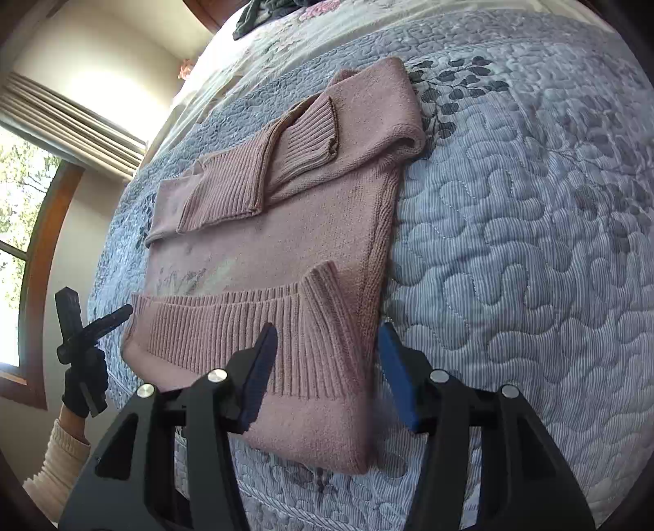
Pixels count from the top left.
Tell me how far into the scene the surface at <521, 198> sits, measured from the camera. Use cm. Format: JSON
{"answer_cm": 11.8}
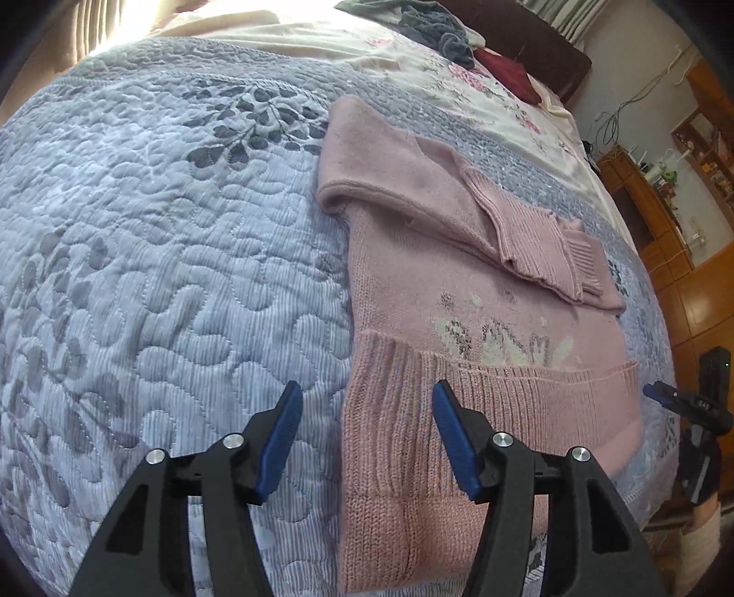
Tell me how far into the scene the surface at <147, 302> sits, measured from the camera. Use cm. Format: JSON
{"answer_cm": 10.9}
